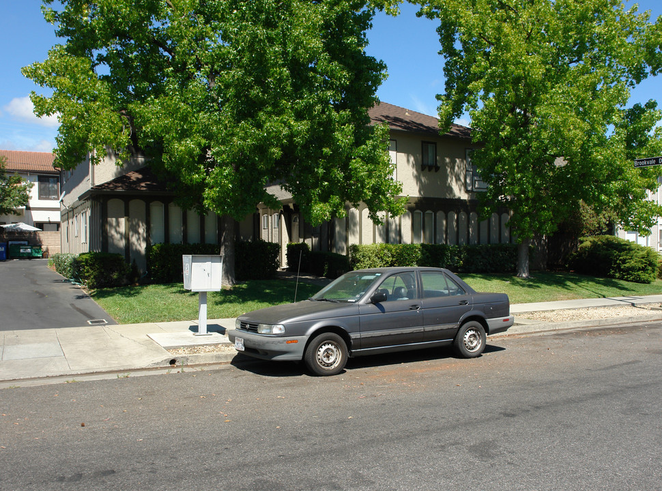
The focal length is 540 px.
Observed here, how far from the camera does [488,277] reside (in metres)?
20.4

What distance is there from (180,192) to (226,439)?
1268 centimetres

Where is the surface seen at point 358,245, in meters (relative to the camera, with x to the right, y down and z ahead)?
(1.02, 0.01, 19.89)

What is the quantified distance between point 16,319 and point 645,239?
2973 centimetres

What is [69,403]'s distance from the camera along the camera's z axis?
256 inches

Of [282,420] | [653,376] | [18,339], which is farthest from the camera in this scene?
[18,339]

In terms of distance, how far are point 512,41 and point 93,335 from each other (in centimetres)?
1487

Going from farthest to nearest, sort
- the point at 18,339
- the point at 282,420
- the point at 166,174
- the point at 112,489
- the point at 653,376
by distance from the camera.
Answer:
the point at 166,174, the point at 18,339, the point at 653,376, the point at 282,420, the point at 112,489

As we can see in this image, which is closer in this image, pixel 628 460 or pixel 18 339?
pixel 628 460

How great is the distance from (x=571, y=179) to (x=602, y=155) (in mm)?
1670

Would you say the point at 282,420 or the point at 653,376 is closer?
the point at 282,420

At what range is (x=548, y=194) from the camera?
1942 centimetres

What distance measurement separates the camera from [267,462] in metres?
4.59

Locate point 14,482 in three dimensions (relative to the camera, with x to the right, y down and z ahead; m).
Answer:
(-2.45, 1.84, 4.18)

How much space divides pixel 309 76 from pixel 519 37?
28.6 feet

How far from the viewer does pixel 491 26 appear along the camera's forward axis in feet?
59.7

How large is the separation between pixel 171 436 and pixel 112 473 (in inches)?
37.5

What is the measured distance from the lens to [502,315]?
9.48 metres

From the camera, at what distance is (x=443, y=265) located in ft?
70.3

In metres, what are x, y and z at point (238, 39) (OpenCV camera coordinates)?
(-2.06, -4.58, 12.00)

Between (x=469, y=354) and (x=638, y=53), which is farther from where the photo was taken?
(x=638, y=53)

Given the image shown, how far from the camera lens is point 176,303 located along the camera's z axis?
14.1m

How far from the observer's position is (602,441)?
5.07 metres
